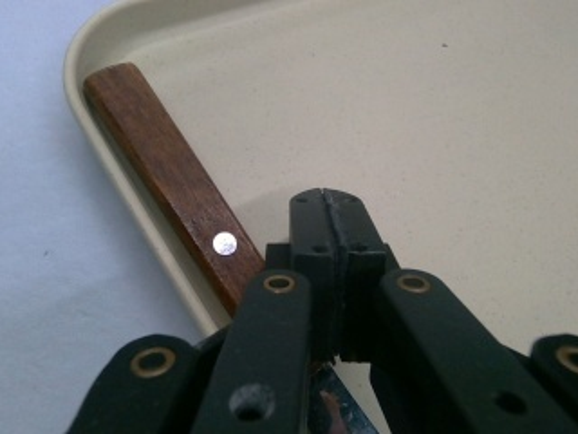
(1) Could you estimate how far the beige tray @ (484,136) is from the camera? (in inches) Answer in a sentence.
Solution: The distance between the lens and the beige tray @ (484,136) is 6.0 inches.
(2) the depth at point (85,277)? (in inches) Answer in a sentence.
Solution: The camera sees point (85,277) at a depth of 3.9 inches.
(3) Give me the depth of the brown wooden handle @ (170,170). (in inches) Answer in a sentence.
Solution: The picture puts the brown wooden handle @ (170,170) at a depth of 4.0 inches.
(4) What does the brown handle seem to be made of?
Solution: It seems to be made of wood.
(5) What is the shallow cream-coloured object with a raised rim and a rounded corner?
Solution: It is a tray.
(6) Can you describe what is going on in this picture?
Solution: A black gripper with closed jaws is held over a cream tray with rounded edges, which rests on a pale bluish surface. A utensil with a brown wooden handle lies in the tray along its left side, partly hidden behind the gripper.
